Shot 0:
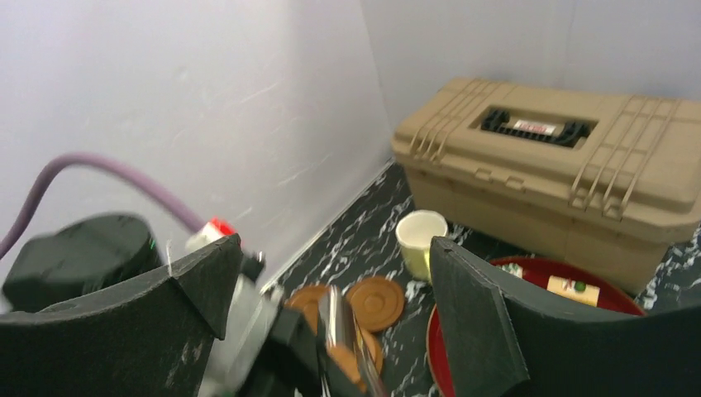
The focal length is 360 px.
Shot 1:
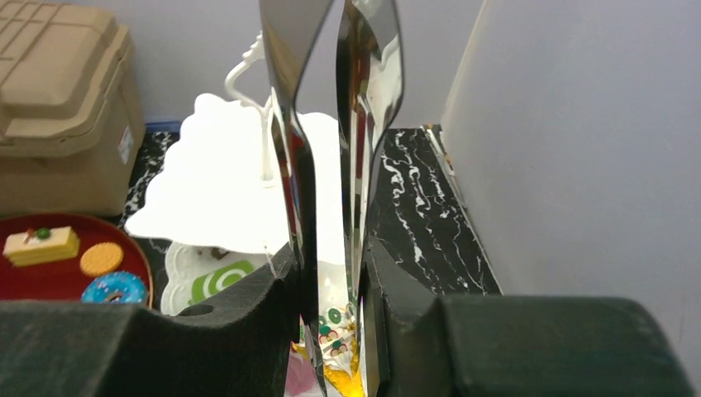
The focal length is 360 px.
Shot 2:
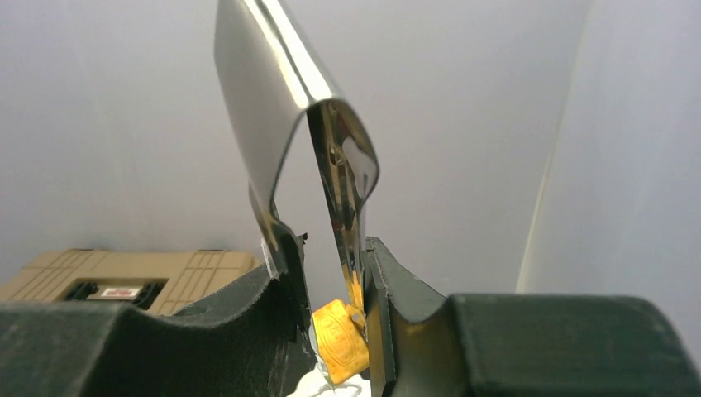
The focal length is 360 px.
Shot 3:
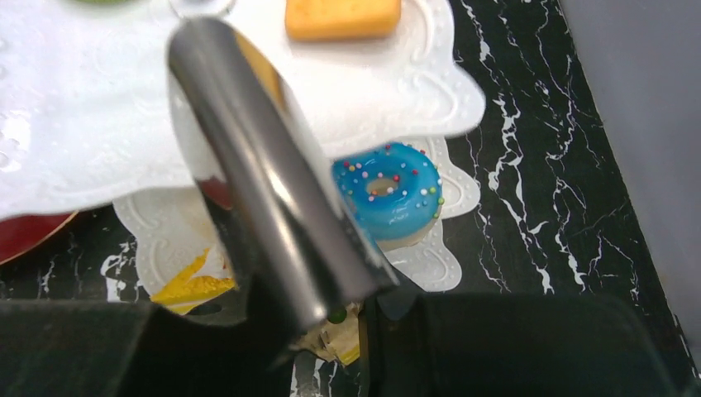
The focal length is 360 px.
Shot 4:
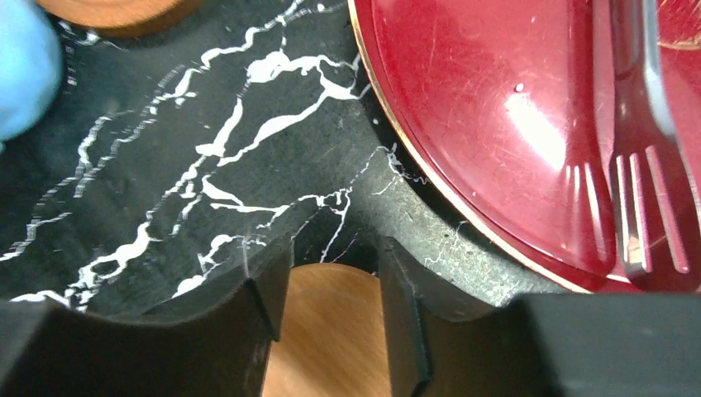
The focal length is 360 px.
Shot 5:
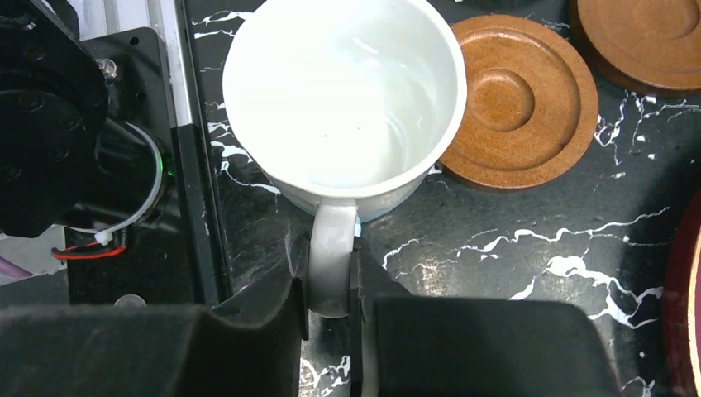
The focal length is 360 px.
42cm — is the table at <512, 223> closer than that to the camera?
yes
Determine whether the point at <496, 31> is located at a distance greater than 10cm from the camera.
yes
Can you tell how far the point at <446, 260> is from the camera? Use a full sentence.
The point at <446, 260> sits 20.1cm from the camera.
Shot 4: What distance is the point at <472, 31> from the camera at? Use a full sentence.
Looking through the camera, the point at <472, 31> is about 16.2cm away.
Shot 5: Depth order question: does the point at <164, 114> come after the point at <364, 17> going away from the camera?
yes
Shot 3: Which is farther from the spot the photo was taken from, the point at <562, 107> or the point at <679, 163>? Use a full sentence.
Out of the point at <562, 107> and the point at <679, 163>, the one further from the camera is the point at <562, 107>.
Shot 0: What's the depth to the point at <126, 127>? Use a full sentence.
The estimated depth of the point at <126, 127> from the camera is 51.6cm.
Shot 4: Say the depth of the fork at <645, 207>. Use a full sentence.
By my estimate, the fork at <645, 207> is 13.4cm from the camera.
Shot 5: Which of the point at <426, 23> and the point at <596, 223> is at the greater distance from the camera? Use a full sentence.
Comparing how far the point at <426, 23> and the point at <596, 223> are from the camera, the farther is the point at <596, 223>.
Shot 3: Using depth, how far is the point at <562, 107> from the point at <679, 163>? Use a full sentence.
The 3D distance between the point at <562, 107> and the point at <679, 163> comes to 12.0cm.
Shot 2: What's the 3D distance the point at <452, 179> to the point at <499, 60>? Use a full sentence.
The real-world distance between the point at <452, 179> and the point at <499, 60> is approximately 22.2cm.
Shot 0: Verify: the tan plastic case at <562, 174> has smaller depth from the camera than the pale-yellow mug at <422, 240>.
yes
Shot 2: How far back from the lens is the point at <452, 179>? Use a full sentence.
The camera sees the point at <452, 179> at a depth of 69.2cm.
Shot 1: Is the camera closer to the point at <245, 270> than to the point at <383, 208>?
yes
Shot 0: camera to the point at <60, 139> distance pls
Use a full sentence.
In camera coordinates, the point at <60, 139> has a depth of 46.4cm.
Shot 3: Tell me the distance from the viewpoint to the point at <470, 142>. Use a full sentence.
The camera's distance to the point at <470, 142> comes out to 38.7cm.
